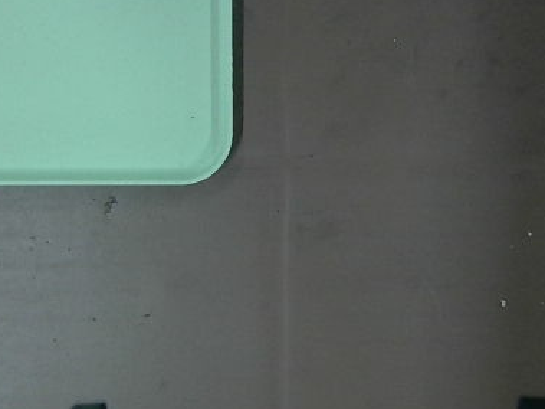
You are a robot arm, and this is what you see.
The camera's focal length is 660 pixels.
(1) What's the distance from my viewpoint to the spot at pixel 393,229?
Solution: ~46.4cm.
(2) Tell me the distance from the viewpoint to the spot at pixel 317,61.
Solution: ~44.4cm.
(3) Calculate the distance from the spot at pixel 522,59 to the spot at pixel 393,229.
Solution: ~14.5cm.
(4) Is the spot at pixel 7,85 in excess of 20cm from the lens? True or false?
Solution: True.
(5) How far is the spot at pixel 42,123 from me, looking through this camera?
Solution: ~44.2cm.
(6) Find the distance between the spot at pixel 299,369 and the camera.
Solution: ~47.8cm.
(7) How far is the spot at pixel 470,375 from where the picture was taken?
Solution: ~48.4cm.
